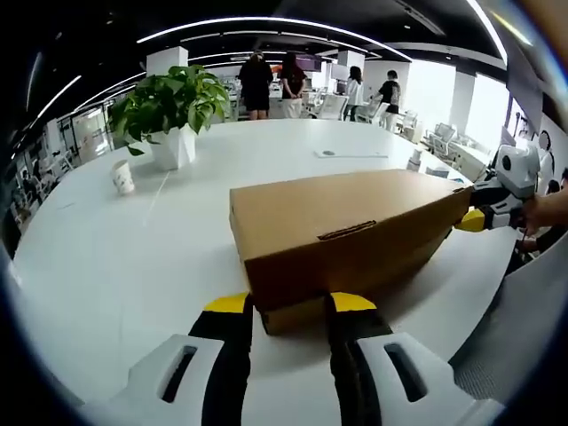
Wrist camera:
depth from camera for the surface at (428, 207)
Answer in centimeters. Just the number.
12.4

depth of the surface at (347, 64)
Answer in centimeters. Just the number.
486.4

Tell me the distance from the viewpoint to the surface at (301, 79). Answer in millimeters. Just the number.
2348

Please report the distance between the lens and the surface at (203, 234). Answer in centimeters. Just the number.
28.3

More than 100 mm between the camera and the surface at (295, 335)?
yes

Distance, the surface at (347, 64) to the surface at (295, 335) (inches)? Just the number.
289.4

